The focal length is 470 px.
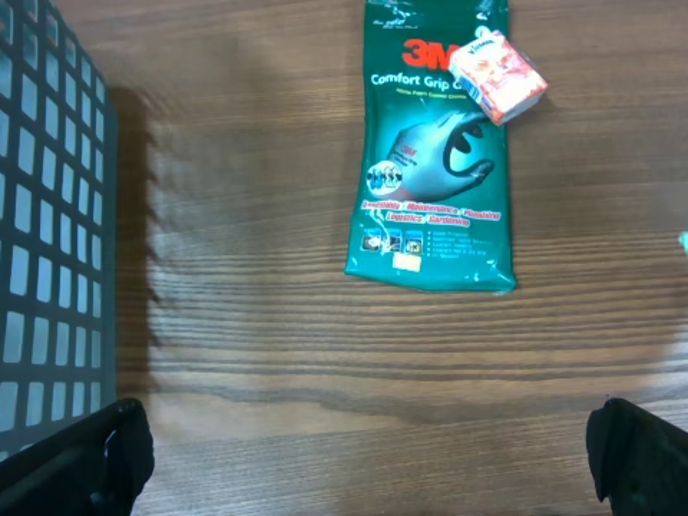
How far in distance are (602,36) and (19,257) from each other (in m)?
0.512

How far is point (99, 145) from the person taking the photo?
0.387 meters

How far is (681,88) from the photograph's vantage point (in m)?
0.416

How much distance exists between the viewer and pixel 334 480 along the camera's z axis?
35.8cm

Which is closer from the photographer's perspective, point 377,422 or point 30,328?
point 30,328

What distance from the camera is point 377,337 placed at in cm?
38.2

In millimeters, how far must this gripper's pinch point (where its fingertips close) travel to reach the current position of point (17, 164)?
275

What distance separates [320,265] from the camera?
401mm

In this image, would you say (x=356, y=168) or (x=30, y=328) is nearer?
(x=30, y=328)

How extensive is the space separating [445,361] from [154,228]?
0.276 meters

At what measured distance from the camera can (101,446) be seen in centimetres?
8.1

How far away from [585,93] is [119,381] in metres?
0.484

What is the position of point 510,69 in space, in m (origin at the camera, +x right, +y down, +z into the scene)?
(0.144, -0.162, 0.389)

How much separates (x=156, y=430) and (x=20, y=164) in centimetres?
22.0

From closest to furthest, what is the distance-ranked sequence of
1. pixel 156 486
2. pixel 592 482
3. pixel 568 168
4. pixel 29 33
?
1. pixel 29 33
2. pixel 592 482
3. pixel 156 486
4. pixel 568 168

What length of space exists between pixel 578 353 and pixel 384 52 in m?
0.315

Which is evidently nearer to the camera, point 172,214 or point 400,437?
point 400,437

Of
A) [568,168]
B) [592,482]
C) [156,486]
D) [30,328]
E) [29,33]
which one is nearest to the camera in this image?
[30,328]

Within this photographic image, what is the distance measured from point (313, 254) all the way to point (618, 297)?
26.1 cm

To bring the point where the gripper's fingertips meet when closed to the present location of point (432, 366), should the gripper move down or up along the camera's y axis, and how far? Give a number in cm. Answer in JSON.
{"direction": "down", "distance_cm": 5.4}

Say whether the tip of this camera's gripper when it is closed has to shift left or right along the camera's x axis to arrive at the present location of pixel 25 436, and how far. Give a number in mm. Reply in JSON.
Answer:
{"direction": "left", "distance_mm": 175}

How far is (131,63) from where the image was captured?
467 mm

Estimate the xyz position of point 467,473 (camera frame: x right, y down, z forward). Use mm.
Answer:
(96, 167, 351)

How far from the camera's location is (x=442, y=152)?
1.297 ft

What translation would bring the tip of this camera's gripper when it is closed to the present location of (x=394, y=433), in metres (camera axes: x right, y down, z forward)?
(0.034, 0.104, 0.268)

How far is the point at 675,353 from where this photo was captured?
359 millimetres

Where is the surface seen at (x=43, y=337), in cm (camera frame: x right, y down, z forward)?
(-17.5, 4.7, 28.3)
